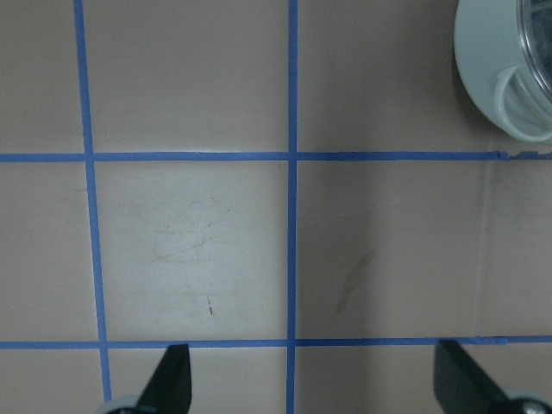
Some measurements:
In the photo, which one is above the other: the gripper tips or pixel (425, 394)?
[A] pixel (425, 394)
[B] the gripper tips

B

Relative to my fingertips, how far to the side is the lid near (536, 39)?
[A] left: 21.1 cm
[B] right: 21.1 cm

B

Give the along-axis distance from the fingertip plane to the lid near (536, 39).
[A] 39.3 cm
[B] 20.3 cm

B

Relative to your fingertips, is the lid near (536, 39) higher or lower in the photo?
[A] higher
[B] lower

A

